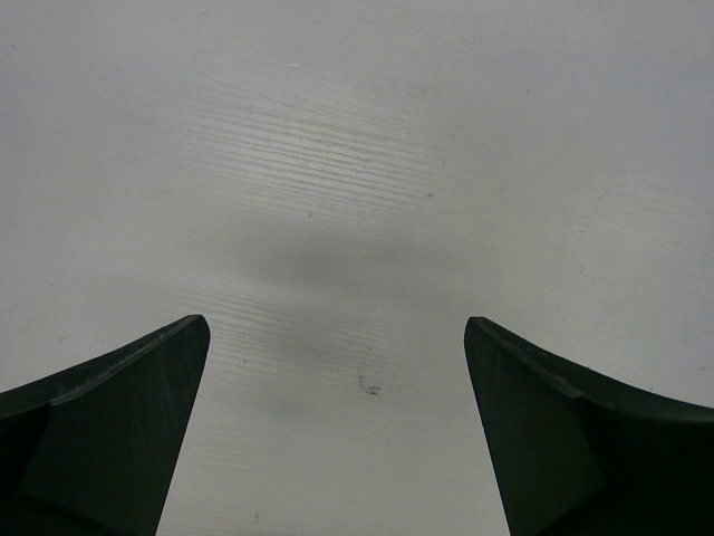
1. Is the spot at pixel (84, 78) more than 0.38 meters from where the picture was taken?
no
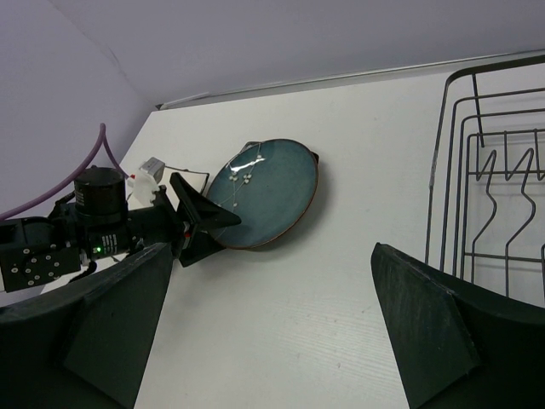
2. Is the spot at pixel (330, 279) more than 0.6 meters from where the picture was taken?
no
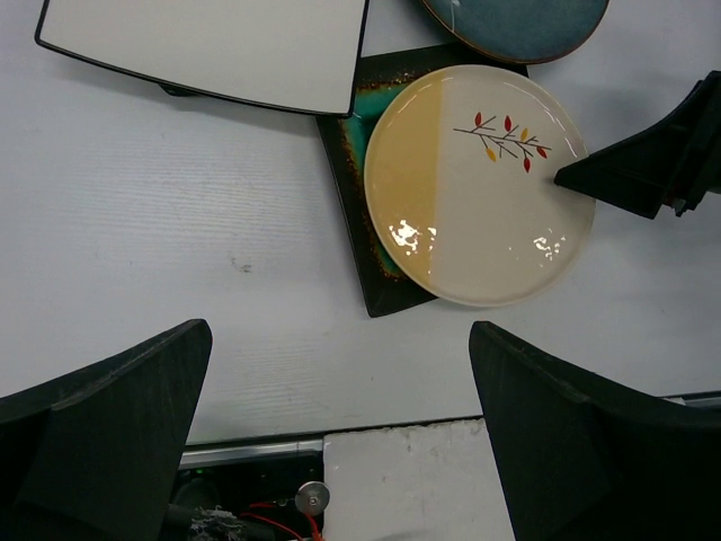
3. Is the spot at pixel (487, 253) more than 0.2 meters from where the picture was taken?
yes
